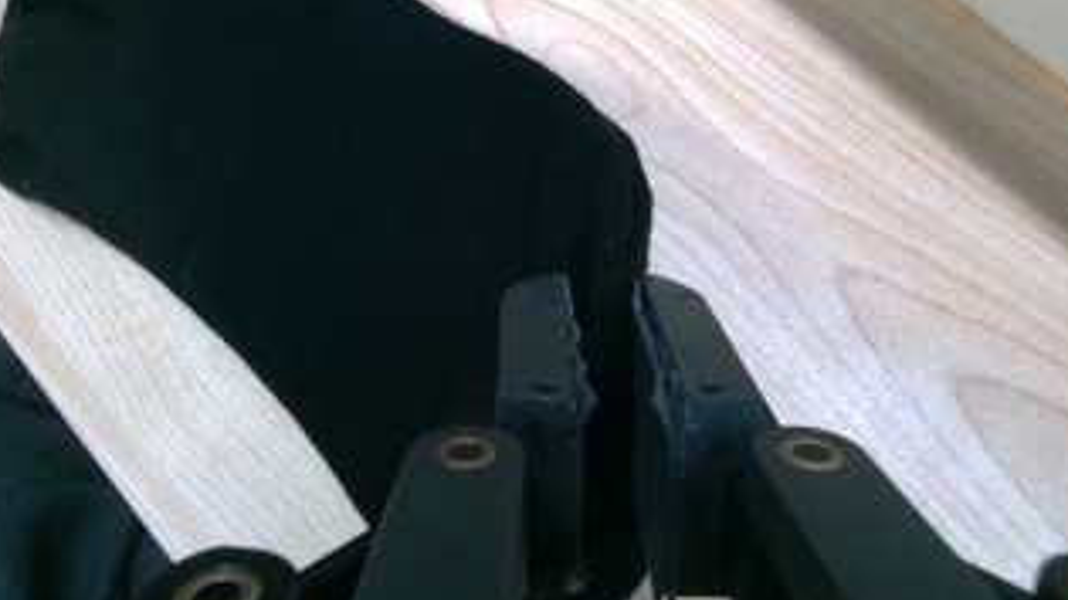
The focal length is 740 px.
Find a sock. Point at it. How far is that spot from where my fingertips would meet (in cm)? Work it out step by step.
Where the fingertips would meet: pixel (592, 344), depth ≈ 11.2 cm
Sock: pixel (337, 164), depth ≈ 15.1 cm
Forward = object depth - fingertip depth = 15.1 - 11.2 = 3.9 cm
Right of the fingertips ≈ -4.9 cm
Down from the fingertips ≈ -3.4 cm
Total distance = √(forward² + right² + down²) = √(3.9² + (-4.9)² + (-3.4)²) = 7.1 cm
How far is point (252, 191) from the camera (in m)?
0.15
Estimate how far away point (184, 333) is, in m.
0.16
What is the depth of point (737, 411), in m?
0.08
